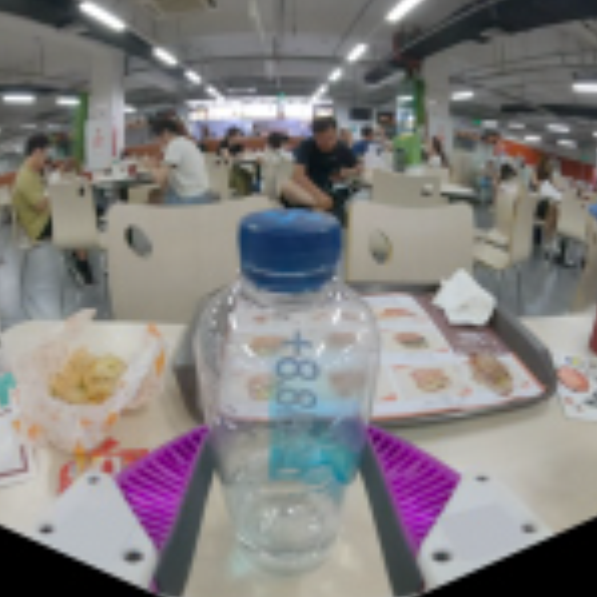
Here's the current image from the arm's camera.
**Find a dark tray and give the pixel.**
(470, 370)

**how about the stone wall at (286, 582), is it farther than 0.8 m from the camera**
I don't see any stone wall in this image.

